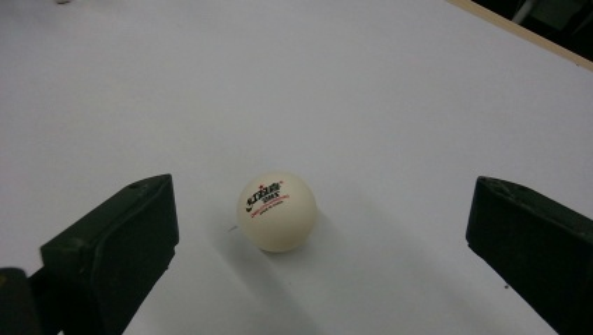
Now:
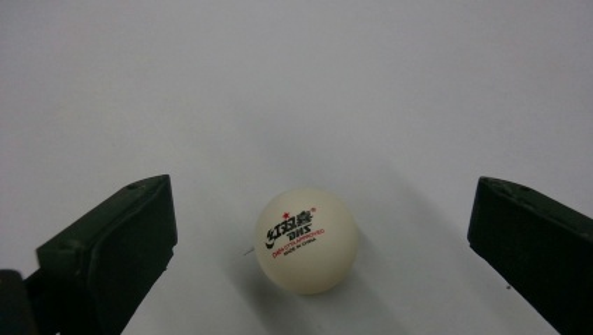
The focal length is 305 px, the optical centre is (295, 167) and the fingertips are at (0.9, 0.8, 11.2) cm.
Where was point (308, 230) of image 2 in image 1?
[277, 195]
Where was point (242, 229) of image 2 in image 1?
[227, 212]
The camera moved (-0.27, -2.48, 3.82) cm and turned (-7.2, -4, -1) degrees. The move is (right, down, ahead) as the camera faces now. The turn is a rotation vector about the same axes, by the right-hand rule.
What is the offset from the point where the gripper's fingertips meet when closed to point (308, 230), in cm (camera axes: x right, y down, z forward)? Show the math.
Same point in image 1: (277, 195)
Lens distortion: small
Without the rotation = (277, 195) rotated by (7.2, 4, 1) degrees = (298, 156)
Parallax in y = 156 - 230 = -74 px
Pixels from centre = 156 - 167 = -11 px
Depth = (focal length * move down - pixels from centre * move ahead) / parallax = (305 * (-2.48) - (-11) * 3.82) / (-74) = (-756.4 - (-42.02)) / (-74) = -714.38 / (-74) = 9.7 cm
Right of the camera = (x - centre x) * depth / focal length = (308 - 295) * 9.7 / 305 = 0.4 cm
Down from the camera = (y - centre y) * depth / focal length = (230 - 167) * 9.7 / 305 = 2.0 cm
Offset = (right, down, depth) - fingertips = (0.4, 2.0, 9.7) - (0.9, 0.8, 11.2) = (-0.5, 1.2, -1.5) cm
Is that point where the fingertips would close? yes
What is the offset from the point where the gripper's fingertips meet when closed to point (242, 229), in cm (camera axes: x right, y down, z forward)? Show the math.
Same point in image 1: (227, 212)
Lens distortion: small
Without the rotation = (227, 212) rotated by (7.2, 4, 1) degrees = (249, 172)
Parallax in y = 172 - 229 = -57 px
Pixels from centre = 172 - 167 = 5 px
Depth = (focal length * move down - pixels from centre * move ahead) / parallax = (305 * (-2.48) - 5 * 3.82) / (-57) = (-756.4 - 19.1) / (-57) = -775.5 / (-57) = 13.6 cm
Right of the camera = (x - centre x) * depth / focal length = (242 - 295) * 13.6 / 305 = -2.4 cm
Down from the camera = (y - centre y) * depth / focal length = (229 - 167) * 13.6 / 305 = 2.8 cm
Offset = (right, down, depth) - fingertips = (-2.4, 2.8, 13.6) - (0.9, 0.8, 11.2) = (-3.3, 2.0, 2.4) cm
Is that point where the fingertips would close? no
